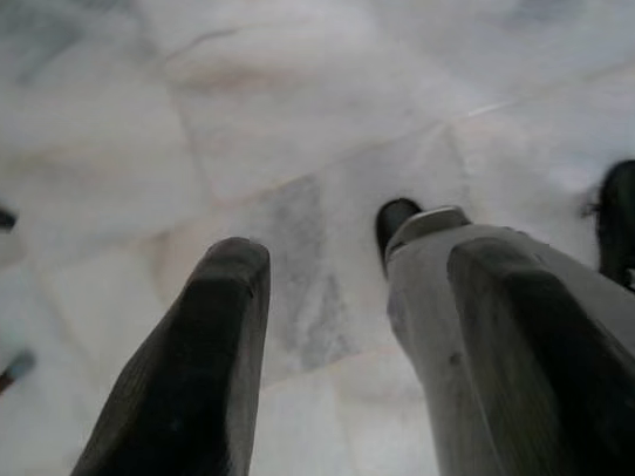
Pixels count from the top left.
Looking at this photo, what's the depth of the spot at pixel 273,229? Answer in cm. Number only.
62.1
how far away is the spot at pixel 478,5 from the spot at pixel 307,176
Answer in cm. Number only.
29.1
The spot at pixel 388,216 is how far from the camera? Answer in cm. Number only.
59.5
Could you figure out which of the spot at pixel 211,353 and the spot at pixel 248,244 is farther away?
spot at pixel 248,244
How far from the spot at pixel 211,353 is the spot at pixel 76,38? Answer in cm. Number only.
67.3
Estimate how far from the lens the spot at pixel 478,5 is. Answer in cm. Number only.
55.7
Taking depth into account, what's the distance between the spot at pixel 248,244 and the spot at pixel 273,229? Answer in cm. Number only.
52.9
